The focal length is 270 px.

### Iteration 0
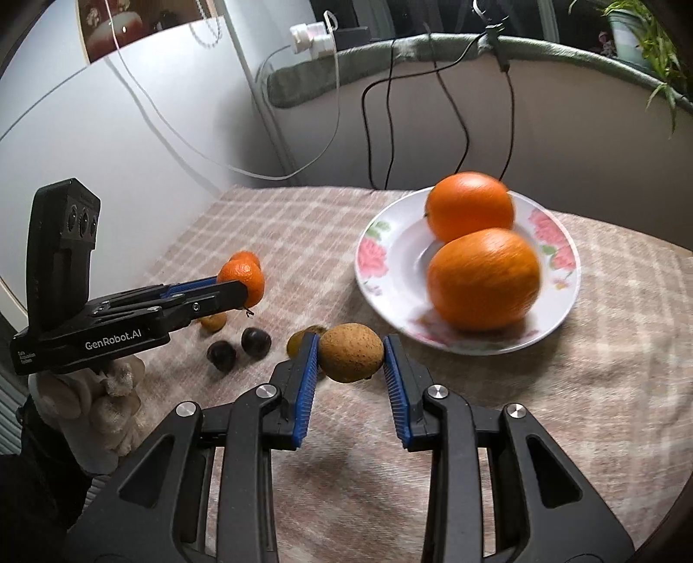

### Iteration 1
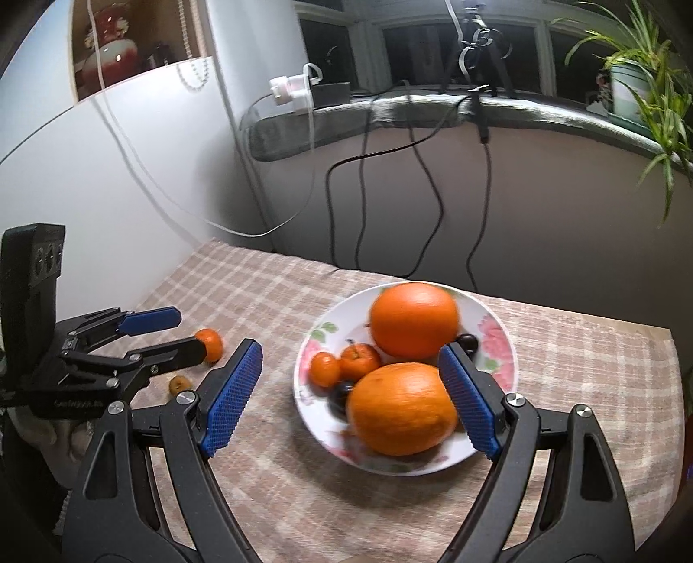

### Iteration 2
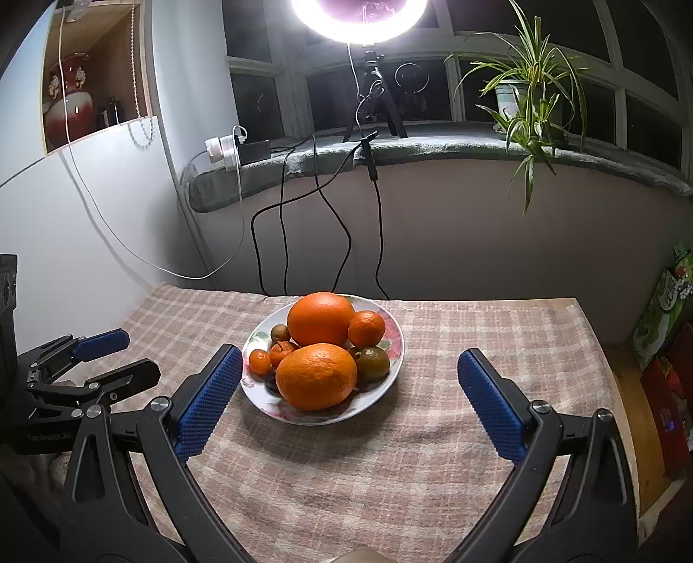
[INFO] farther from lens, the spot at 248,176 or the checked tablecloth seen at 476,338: The spot at 248,176.
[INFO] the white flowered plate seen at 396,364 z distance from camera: 23.9 cm.
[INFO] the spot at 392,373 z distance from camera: 23.1 cm.
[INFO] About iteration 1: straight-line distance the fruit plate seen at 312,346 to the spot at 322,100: 37.5 cm.
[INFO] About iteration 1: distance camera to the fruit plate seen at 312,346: 22.8 cm.
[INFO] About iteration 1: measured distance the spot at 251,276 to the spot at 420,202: 28.0 cm.
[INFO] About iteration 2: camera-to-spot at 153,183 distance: 47.5 cm.
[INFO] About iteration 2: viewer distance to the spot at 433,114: 95.2 cm.
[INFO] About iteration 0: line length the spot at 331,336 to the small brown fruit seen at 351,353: 1.2 cm.
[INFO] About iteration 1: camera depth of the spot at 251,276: 38.0 cm.
